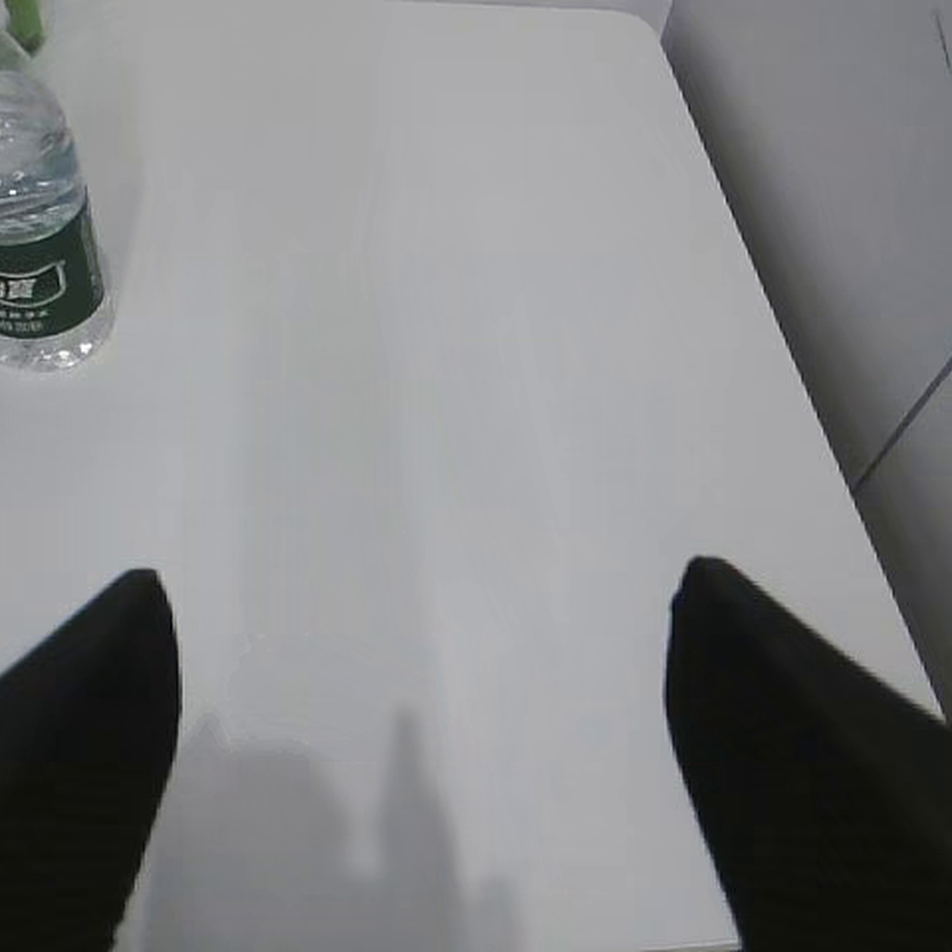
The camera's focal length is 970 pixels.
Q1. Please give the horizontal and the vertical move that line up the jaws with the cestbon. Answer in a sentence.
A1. Slide 14.6cm left and 1.0cm up.

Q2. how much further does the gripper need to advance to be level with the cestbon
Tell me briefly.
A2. Around 25.6cm to go.

